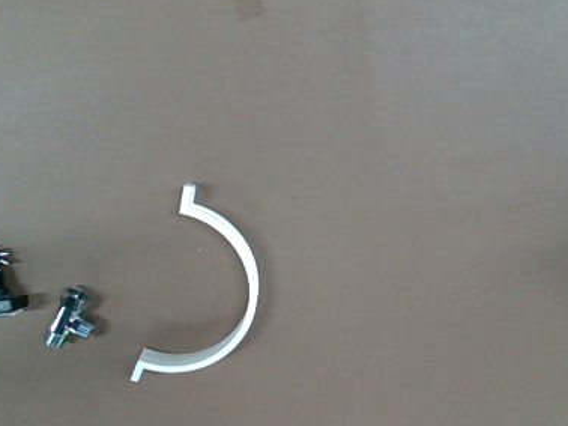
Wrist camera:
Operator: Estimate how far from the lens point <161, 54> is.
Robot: ~51.7 cm
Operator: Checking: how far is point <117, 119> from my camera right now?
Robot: ~52.6 cm
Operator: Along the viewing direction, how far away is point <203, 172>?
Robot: ~53.3 cm
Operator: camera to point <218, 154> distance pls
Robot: ~53.1 cm
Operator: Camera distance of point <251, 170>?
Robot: ~53.3 cm
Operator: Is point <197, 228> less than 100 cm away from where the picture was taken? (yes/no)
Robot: Yes
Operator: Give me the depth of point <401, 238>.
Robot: ~54.2 cm
